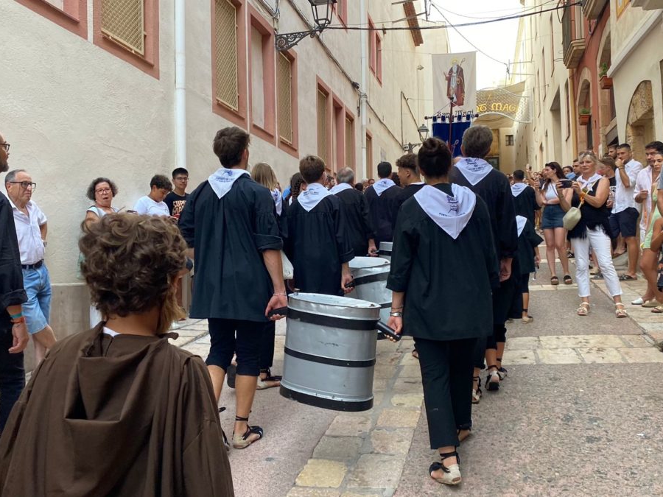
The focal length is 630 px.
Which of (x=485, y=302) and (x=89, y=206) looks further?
(x=89, y=206)

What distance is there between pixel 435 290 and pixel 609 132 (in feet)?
45.4

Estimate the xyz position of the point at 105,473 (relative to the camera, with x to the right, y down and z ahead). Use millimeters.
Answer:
(-512, 509, 1411)

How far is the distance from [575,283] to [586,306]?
2.62m

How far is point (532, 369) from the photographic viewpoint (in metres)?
5.36

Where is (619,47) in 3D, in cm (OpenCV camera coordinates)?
(573, -400, 1273)

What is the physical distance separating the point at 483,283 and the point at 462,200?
0.48 meters

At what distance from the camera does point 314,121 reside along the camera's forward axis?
14.8 meters

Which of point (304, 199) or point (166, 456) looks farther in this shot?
point (304, 199)

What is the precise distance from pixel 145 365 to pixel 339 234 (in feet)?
12.7

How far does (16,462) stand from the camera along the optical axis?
1492 millimetres

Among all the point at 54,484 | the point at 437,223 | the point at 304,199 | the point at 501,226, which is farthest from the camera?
the point at 304,199

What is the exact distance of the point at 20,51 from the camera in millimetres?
5549

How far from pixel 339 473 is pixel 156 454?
220 centimetres

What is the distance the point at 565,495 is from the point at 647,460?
678 mm

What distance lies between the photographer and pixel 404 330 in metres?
3.56

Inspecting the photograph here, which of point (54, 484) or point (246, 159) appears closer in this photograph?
point (54, 484)

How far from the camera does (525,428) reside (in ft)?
13.3

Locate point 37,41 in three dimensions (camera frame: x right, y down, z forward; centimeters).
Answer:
(-273, -192, 575)

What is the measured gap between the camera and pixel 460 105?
73.8 feet

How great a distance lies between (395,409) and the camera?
4503 millimetres

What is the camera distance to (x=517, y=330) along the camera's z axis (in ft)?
22.7

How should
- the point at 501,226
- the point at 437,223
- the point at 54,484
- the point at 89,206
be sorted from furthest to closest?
the point at 89,206
the point at 501,226
the point at 437,223
the point at 54,484
